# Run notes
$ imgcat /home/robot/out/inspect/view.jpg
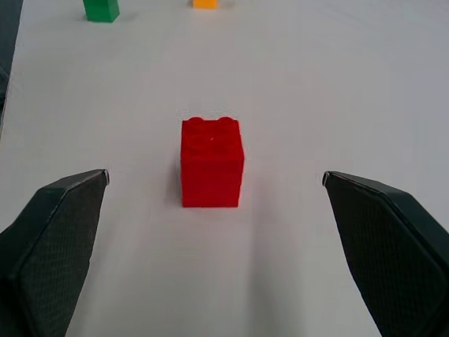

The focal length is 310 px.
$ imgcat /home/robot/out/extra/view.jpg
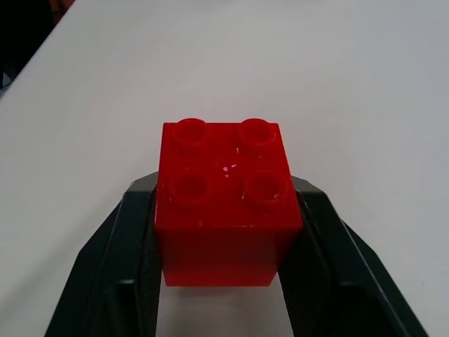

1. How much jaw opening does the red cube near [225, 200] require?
about 1.2 inches
